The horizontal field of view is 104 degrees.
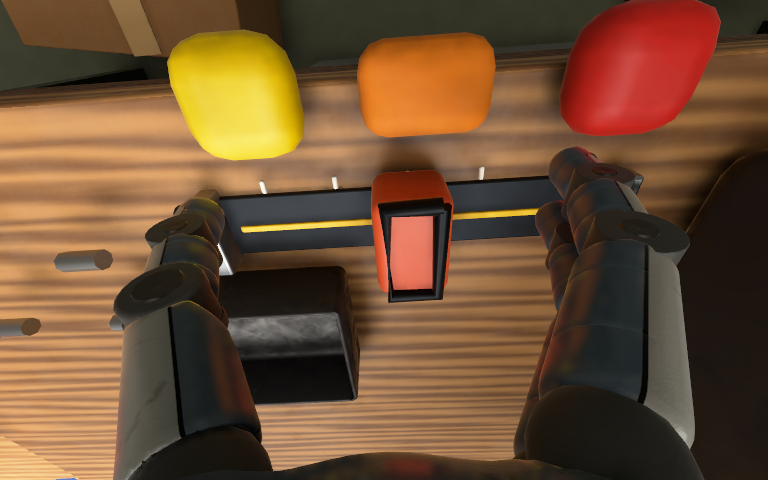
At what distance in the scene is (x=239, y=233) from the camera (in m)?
0.260

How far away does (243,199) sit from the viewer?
0.242m

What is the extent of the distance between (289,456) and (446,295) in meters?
0.469

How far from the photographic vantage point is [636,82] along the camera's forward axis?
6.26 inches

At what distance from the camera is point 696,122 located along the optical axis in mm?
218

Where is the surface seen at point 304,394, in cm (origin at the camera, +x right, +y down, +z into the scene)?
(-8.5, 16.6, 32.7)

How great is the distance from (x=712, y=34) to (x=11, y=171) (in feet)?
1.500

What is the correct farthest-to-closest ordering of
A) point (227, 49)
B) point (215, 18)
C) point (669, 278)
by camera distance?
point (215, 18)
point (227, 49)
point (669, 278)

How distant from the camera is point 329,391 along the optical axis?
1.075 feet

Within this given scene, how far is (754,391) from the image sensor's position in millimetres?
211

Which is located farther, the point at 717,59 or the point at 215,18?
the point at 215,18

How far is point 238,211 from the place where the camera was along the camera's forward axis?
248 millimetres

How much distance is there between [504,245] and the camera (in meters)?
0.280

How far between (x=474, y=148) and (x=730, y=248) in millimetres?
198

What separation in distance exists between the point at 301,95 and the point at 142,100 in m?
0.107

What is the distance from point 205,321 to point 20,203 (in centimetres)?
31.4

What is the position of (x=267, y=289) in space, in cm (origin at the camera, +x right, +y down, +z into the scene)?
(-10.2, 4.3, 26.6)

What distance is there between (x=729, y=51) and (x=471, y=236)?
0.200 meters

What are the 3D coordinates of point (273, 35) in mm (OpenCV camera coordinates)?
(-295, -547, 812)

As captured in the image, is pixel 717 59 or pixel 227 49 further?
pixel 717 59

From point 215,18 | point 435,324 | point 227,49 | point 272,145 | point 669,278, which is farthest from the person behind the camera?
point 215,18

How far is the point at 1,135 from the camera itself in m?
0.216

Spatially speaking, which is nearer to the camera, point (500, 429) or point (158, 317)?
point (158, 317)
